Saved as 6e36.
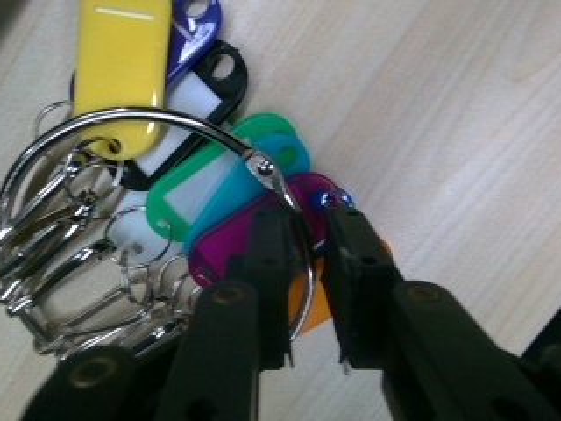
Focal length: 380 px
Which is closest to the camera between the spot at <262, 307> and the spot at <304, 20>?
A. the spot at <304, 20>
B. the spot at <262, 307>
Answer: B
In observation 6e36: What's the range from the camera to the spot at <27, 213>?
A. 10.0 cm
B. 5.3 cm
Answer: A
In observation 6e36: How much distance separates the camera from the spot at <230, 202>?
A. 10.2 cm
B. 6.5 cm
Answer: A
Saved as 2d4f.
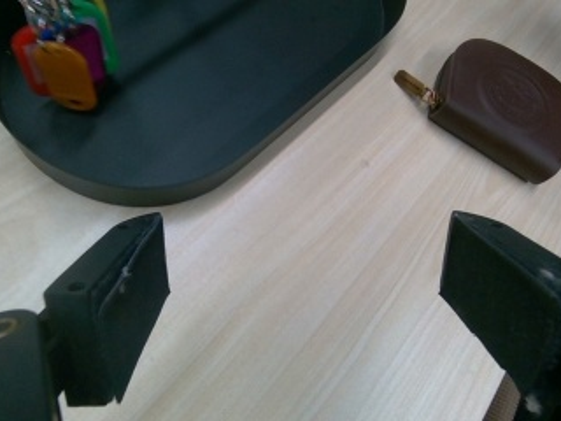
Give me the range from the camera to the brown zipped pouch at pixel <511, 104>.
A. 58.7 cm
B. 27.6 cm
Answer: B
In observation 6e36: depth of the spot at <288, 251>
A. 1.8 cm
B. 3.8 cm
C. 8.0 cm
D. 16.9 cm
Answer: C
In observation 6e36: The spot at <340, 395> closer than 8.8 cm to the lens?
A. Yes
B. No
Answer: B
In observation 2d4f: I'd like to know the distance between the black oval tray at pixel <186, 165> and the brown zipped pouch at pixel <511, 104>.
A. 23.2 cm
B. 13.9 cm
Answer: A
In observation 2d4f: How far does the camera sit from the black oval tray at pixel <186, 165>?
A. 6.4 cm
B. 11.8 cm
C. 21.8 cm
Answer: C
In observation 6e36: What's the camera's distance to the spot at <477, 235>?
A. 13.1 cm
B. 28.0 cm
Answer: A
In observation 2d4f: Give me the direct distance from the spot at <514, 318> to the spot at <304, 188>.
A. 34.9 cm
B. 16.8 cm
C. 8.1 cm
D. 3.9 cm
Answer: B
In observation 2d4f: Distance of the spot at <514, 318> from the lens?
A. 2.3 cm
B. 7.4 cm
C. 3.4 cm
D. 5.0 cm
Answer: B
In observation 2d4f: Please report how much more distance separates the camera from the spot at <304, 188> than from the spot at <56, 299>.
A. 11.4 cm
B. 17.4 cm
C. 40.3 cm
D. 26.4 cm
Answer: B
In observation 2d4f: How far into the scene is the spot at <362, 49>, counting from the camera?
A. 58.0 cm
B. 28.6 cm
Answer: B
